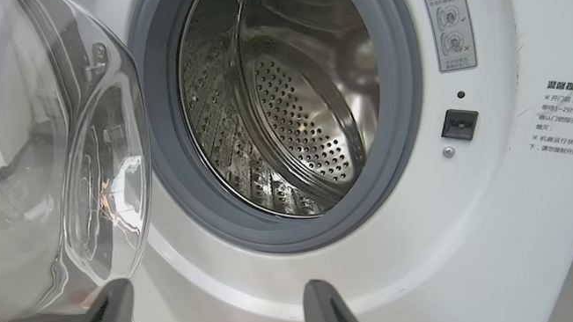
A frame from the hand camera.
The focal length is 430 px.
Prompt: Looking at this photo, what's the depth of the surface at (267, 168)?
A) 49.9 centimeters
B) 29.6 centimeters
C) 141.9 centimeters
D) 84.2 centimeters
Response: D

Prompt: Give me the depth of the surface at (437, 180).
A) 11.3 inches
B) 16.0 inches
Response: B

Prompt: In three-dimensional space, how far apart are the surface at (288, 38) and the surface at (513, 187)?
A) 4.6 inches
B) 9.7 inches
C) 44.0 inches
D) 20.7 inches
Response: D

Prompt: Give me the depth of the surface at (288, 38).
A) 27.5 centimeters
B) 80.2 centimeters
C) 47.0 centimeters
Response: B

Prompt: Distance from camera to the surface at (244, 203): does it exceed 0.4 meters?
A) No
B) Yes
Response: B

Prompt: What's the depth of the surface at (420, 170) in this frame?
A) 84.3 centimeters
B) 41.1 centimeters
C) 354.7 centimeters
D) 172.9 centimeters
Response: B

